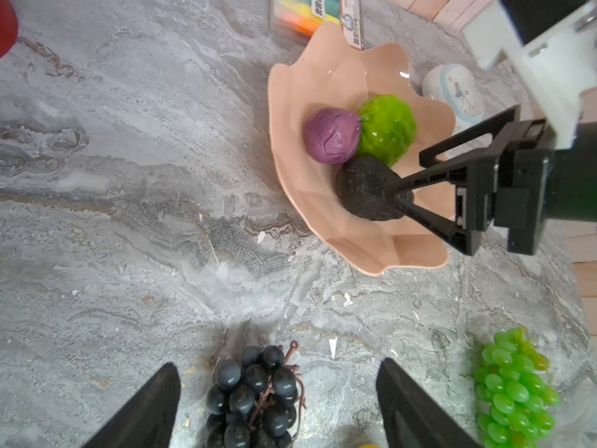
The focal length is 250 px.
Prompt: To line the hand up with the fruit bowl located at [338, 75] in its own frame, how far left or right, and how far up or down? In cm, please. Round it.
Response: 7 cm right, then 11 cm up.

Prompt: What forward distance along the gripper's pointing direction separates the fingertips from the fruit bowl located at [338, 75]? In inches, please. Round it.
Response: 11 in.

